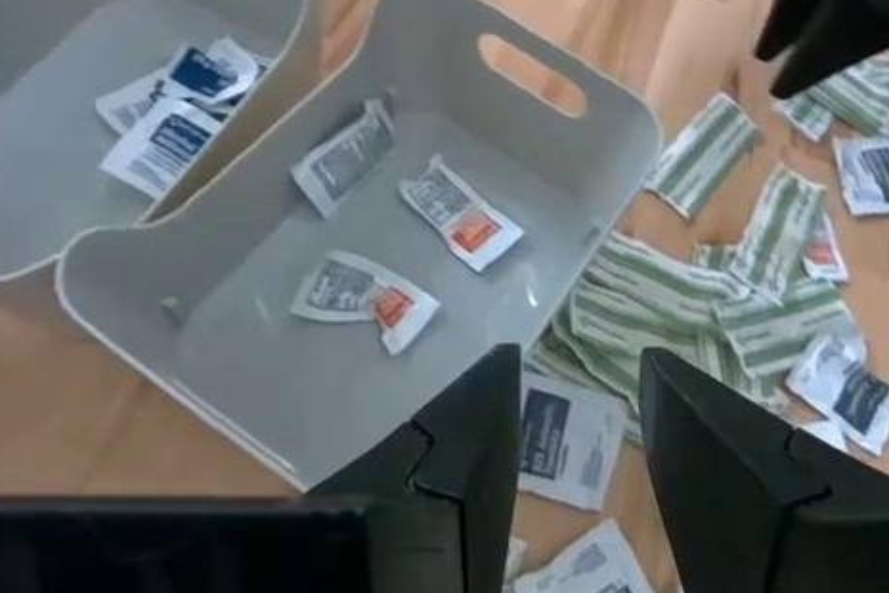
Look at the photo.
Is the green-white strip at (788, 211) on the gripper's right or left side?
Right.

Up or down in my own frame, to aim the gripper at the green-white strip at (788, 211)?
Down.

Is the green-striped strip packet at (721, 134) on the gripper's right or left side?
Right.

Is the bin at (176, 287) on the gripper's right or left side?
Left.

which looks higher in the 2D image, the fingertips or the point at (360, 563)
The fingertips.

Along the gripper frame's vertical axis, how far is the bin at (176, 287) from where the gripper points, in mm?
34 millimetres down.

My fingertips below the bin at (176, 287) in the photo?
Yes.

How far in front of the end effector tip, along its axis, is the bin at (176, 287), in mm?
Approx. 136 millimetres.

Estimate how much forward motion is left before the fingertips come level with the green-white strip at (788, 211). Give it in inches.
Approx. 9.4 inches.

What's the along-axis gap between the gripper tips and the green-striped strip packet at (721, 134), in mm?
Approx. 275 millimetres.

